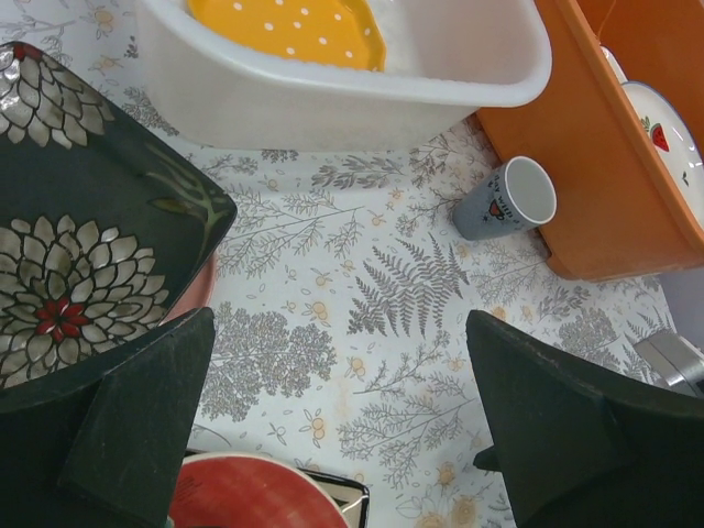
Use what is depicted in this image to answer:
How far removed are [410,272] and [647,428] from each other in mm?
369

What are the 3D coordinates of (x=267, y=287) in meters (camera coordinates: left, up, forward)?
(0.063, -0.016, 0.360)

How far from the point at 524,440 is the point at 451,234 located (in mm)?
377

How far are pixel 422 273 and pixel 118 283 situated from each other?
0.274 m

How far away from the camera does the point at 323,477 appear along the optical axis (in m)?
0.326

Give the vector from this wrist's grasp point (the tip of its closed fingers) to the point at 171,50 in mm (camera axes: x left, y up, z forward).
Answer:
(97, 142, 94)

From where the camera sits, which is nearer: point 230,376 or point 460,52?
point 230,376

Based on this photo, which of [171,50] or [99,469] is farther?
[171,50]

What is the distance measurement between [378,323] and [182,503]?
210mm

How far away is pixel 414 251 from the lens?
43.7cm

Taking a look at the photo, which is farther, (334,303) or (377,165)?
(377,165)

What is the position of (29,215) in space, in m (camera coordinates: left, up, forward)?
(0.207, 0.035, 0.281)

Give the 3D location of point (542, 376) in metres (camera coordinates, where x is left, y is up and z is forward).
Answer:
(-0.043, -0.024, 0.093)

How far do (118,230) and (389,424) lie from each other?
270mm

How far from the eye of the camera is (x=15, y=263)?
27.1 centimetres

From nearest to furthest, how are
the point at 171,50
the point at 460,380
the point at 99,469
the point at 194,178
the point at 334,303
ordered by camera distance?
the point at 99,469, the point at 171,50, the point at 194,178, the point at 334,303, the point at 460,380

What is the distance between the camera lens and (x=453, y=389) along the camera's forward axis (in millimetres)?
418

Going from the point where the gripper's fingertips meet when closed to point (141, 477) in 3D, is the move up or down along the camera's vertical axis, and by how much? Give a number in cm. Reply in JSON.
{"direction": "down", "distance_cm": 3.0}

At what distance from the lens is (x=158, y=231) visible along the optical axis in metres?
0.313

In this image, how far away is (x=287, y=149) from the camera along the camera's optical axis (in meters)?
0.388

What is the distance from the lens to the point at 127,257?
0.300m

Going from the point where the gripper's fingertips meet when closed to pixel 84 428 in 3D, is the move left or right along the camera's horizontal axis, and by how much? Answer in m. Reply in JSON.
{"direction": "left", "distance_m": 0.045}

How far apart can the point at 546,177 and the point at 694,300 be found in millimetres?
399

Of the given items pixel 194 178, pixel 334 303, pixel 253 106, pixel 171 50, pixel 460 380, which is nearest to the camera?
pixel 171 50

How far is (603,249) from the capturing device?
447 millimetres

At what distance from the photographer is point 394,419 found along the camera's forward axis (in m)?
0.382

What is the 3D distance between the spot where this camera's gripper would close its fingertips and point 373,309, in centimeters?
25.4
